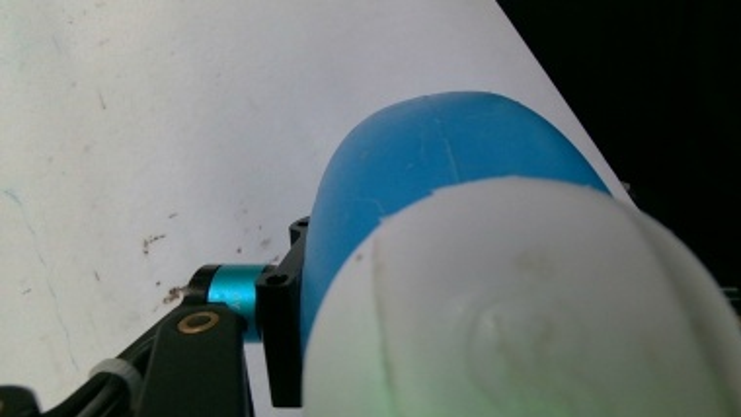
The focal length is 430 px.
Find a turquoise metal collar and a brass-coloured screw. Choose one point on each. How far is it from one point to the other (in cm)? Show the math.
Turquoise metal collar: at (231, 293), depth: about 10.2 cm
Brass-coloured screw: at (199, 322), depth: about 8.7 cm
Gap in the image plane: about 0.4 cm
Depth gap = 10.2 - 8.7 = 1.5 cm
Distance = sqrt(gap in the image plane^2 + depth gap^2) = sqrt(0.4^2 + 1.5^2) = 1.6 cm
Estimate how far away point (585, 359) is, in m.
0.063
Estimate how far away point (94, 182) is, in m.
0.245
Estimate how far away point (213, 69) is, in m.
0.257
